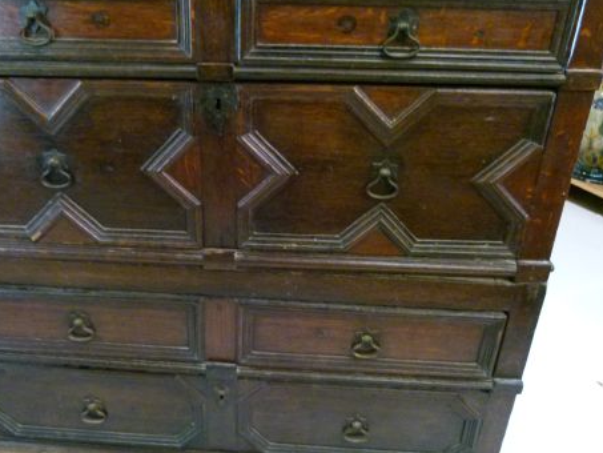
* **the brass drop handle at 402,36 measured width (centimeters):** 4
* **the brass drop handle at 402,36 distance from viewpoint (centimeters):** 106
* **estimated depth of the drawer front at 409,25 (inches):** 42
